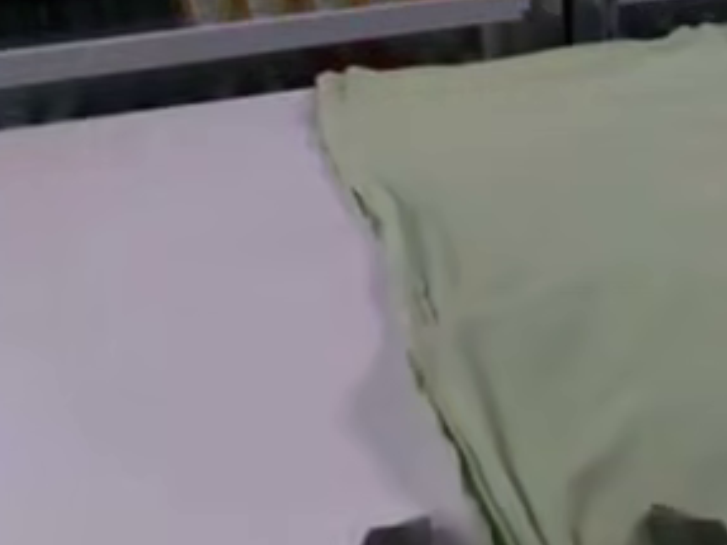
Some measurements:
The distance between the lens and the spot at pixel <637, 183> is forty-two centimetres.
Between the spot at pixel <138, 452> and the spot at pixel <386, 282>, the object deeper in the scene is the spot at pixel <386, 282>.
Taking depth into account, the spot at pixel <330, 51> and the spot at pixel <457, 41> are twenty centimetres apart.
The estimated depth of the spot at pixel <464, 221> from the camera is forty-one centimetres.
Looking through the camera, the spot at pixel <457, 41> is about one hundred twenty-eight centimetres away.
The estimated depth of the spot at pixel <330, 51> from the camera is one hundred twenty-three centimetres.
